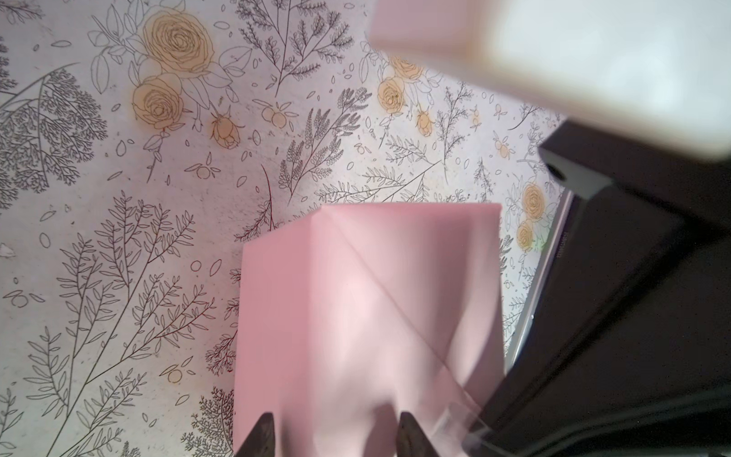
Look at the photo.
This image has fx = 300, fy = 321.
**Check which of the spot at pixel (x=453, y=340) and the spot at pixel (x=109, y=94) is farther from the camera.**
spot at pixel (x=109, y=94)

**distance from camera to the spot at pixel (x=451, y=248)? In cm, please.**
10.6

**What distance is the spot at pixel (x=562, y=158) from the camera at? In cm, please.**
9.4

**how far is it the spot at pixel (x=109, y=94) to the spot at pixel (x=623, y=195)
In cm, please.**
23.5

**how far away is the spot at pixel (x=42, y=353) from the camera in this shot
In cm, please.**
13.8

